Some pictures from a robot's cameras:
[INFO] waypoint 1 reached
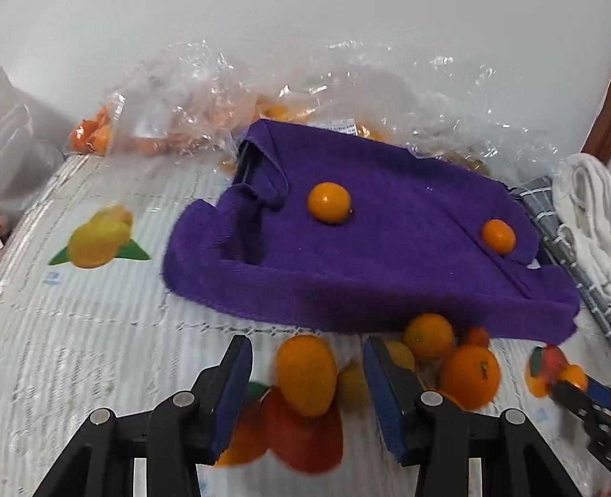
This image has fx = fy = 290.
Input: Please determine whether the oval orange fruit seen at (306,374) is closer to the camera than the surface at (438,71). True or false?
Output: True.
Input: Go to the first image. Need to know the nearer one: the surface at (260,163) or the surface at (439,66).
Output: Comparing the surface at (260,163) with the surface at (439,66), the nearer to the camera is the surface at (260,163).
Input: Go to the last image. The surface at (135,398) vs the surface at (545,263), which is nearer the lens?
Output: Of the surface at (135,398) and the surface at (545,263), the one in front from the camera's view is the surface at (135,398).
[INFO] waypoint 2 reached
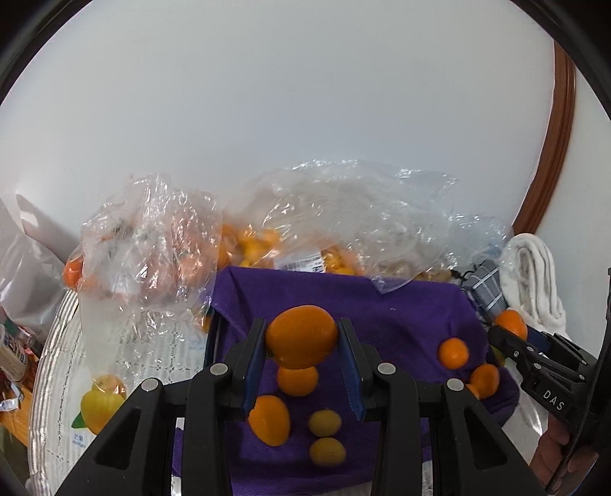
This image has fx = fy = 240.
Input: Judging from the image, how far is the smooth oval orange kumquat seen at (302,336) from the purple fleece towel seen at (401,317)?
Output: In the real scene, the smooth oval orange kumquat seen at (302,336) and the purple fleece towel seen at (401,317) are separated by 216 millimetres, point to point.
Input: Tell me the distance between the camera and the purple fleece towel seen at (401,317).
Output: The estimated depth of the purple fleece towel seen at (401,317) from the camera is 274 millimetres.
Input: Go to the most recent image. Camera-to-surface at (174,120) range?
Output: The distance between the lens and the surface at (174,120) is 221 millimetres.
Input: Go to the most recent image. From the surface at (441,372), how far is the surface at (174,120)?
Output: From the surface at (441,372) to the surface at (174,120) it is 444 millimetres.
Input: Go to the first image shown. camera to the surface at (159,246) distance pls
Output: The surface at (159,246) has a depth from the camera of 194 millimetres.
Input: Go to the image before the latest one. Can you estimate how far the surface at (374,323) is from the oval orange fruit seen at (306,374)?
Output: The Euclidean distance from the oval orange fruit seen at (306,374) to the surface at (374,323) measures 62 millimetres.
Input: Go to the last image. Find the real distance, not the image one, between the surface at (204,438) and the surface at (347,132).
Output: distance from the surface at (204,438) to the surface at (347,132) is roughly 330 millimetres
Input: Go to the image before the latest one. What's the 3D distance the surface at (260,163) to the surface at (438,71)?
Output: Measured in 3D, the distance from the surface at (260,163) to the surface at (438,71) is 264 millimetres.
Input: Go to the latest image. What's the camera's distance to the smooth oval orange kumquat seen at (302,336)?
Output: The smooth oval orange kumquat seen at (302,336) has a depth from the camera of 102 millimetres.
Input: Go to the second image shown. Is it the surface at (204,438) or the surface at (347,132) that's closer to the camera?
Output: The nearer to the camera, of the surface at (204,438) and the surface at (347,132), is the surface at (204,438).
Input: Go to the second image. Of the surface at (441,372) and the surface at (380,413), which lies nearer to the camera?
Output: For the surface at (441,372) versus the surface at (380,413), closer to the camera is the surface at (380,413).
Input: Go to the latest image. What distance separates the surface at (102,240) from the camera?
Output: The depth of the surface at (102,240) is 178 millimetres.
